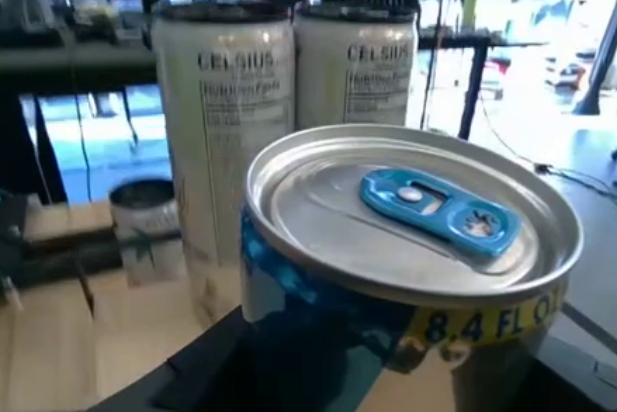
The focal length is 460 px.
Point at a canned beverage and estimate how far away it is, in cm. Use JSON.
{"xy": [413, 241], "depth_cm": 6.1}
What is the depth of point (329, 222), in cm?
6.2
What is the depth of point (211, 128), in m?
0.180
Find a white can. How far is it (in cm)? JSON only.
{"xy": [142, 198], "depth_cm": 35.1}
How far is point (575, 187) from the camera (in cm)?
281.0
